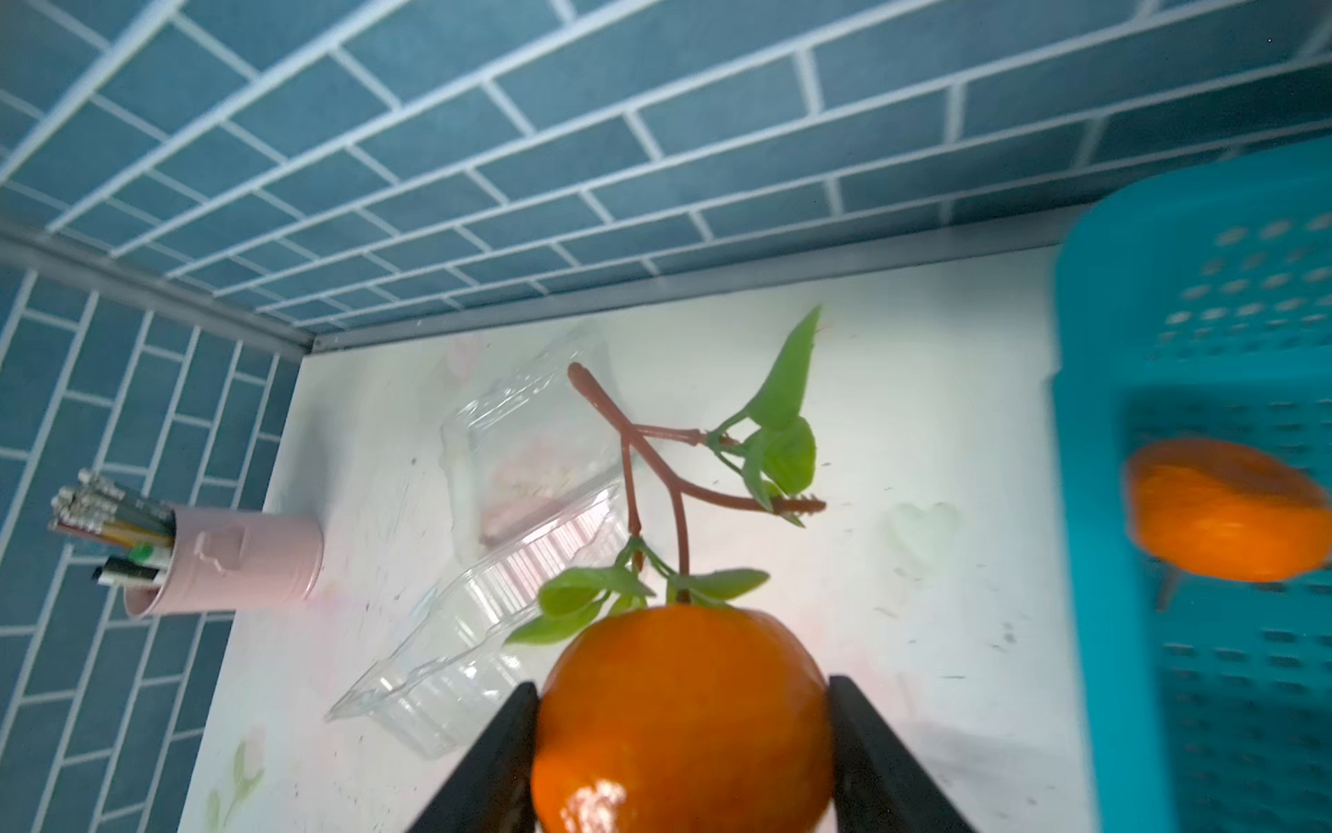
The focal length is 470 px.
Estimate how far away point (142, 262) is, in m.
0.501
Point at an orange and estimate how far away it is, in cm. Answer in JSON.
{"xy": [682, 718], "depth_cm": 6.9}
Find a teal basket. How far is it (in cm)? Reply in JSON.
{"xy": [1195, 264], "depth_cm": 17.4}
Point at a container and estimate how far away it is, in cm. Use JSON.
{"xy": [247, 559], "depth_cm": 44.1}
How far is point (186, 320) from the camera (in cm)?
55.8
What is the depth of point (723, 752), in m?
0.067
